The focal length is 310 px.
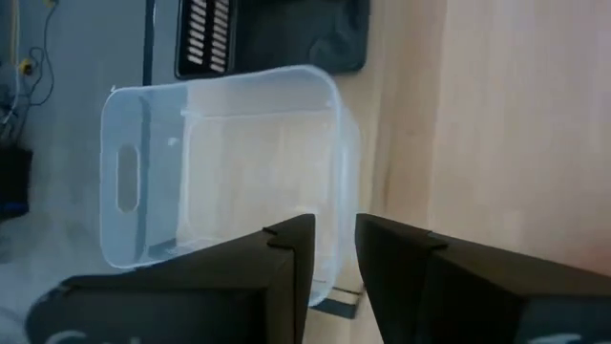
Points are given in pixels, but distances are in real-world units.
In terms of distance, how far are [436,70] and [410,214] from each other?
17.2 cm

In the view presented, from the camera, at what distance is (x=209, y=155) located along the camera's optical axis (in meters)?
0.306

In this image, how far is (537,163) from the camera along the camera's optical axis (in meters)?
0.315

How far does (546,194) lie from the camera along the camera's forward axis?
0.310 meters

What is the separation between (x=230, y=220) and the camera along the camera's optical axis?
288mm

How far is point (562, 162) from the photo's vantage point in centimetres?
30.7

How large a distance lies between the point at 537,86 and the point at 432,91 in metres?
0.102

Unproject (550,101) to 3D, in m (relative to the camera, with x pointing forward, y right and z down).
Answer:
(0.314, 0.249, -0.075)

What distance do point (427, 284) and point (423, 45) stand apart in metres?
0.374

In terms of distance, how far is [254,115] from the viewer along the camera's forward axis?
287 millimetres

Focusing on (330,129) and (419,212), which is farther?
(419,212)

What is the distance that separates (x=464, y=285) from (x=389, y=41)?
39.2cm

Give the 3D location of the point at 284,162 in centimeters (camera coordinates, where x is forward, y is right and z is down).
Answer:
(27.1, -2.0, -1.1)

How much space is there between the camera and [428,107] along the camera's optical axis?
14.27 inches

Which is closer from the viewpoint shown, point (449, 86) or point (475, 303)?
point (475, 303)

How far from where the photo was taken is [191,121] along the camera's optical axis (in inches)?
12.64

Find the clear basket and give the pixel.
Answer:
[224,172]

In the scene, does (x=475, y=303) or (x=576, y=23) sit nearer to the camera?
(x=475, y=303)
